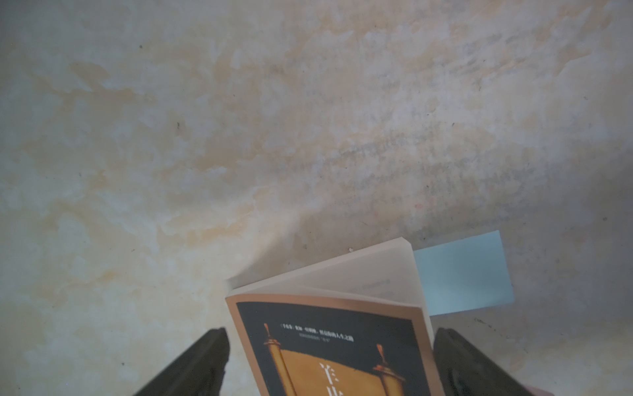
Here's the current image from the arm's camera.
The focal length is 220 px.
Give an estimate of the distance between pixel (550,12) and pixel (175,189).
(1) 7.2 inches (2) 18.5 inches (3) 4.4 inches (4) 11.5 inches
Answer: 4
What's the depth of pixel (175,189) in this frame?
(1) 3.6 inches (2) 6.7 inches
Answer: 2
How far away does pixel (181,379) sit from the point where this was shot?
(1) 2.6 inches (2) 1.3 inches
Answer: 1
